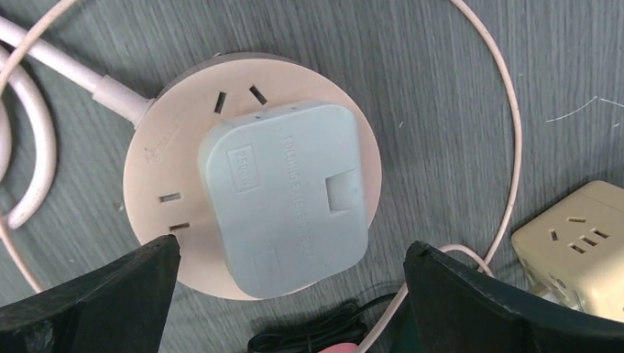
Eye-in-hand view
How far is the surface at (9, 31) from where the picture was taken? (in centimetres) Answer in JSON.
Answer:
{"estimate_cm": 13.2}
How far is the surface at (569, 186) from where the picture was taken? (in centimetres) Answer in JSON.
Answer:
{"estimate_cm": 22.4}
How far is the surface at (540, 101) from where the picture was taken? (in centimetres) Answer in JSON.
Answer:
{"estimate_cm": 20.2}
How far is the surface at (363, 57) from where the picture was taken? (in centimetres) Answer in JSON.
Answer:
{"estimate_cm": 17.4}
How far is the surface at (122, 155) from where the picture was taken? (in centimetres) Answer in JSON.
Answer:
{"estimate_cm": 16.4}
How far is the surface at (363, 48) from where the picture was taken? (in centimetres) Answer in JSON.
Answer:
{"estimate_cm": 17.3}
